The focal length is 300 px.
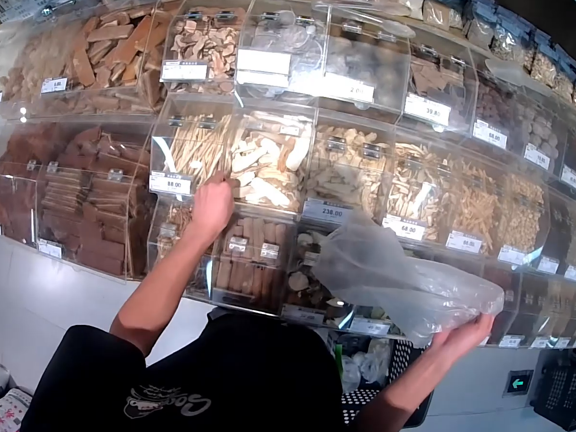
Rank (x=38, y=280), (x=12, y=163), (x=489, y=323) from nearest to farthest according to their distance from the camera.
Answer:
(x=489, y=323) → (x=12, y=163) → (x=38, y=280)

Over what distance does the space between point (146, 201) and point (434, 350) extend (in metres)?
0.705

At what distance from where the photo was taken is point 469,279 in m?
0.356

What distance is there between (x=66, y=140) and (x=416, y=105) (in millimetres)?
888

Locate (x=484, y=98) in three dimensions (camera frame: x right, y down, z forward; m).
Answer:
(0.479, -0.285, 0.553)

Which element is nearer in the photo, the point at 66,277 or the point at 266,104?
the point at 266,104

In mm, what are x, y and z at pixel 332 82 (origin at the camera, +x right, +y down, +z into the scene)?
(92, -260, 534)

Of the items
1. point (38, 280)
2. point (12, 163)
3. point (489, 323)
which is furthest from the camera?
point (38, 280)

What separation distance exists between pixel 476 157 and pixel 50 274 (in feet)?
7.380

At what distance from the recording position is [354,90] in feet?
1.741

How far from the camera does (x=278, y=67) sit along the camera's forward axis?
51.5cm

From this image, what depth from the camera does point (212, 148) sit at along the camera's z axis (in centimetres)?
64.4

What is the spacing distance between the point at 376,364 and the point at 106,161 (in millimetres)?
1232

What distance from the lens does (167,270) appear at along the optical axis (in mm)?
428

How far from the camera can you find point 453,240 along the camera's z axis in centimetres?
59.3

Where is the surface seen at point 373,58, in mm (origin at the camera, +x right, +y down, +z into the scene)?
(183, -320, 527)

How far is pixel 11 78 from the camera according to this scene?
560 millimetres

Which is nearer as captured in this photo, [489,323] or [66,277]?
[489,323]

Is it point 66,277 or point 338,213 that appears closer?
point 338,213

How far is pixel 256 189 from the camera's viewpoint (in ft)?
2.035

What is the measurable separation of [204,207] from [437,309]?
42.9cm

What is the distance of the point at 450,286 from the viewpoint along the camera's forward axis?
382 millimetres

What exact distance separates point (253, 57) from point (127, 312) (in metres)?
0.499
